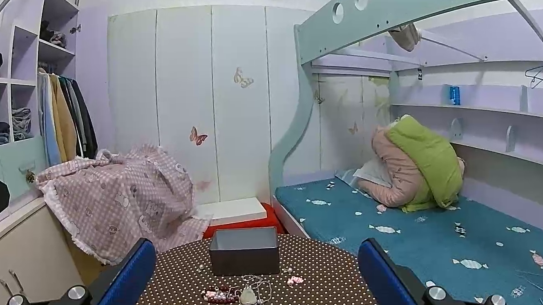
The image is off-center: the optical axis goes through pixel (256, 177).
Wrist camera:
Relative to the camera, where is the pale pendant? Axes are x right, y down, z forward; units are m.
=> (-0.013, 0.234, 0.426)
